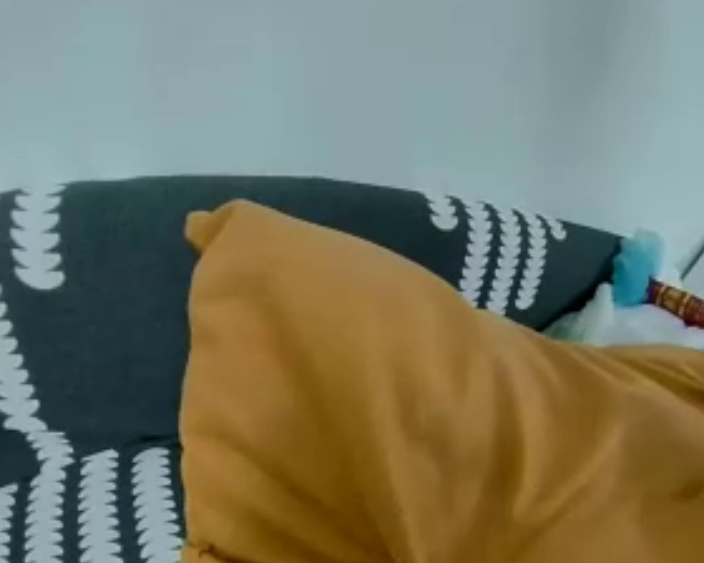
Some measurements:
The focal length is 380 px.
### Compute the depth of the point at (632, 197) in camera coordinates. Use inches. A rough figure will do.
roughly 28 inches

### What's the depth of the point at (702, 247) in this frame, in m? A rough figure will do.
roughly 1.01 metres

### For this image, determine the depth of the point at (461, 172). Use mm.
roughly 528 millimetres

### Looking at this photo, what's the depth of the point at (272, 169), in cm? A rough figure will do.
roughly 43 centimetres

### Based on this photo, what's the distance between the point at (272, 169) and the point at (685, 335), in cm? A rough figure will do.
roughly 68 centimetres

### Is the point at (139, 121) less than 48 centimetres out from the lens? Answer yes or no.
yes

